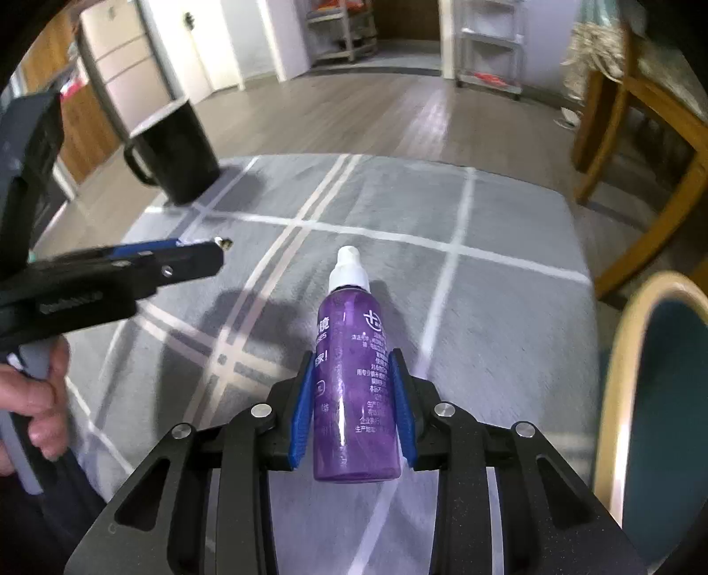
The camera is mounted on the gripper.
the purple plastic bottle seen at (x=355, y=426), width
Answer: 2.9 cm wide.
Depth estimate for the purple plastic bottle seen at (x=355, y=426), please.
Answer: That's 8.6 cm.
